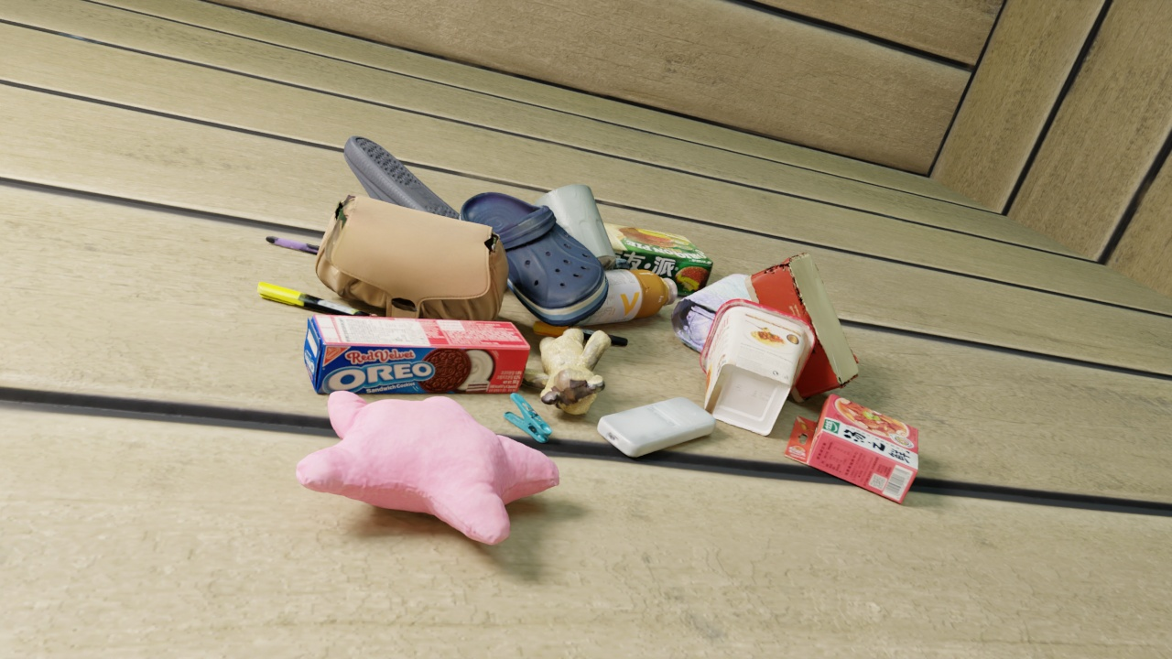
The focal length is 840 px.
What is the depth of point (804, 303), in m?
0.98
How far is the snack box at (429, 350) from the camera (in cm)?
80.9
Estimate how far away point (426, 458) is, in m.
0.62
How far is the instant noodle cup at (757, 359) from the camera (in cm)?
94.3
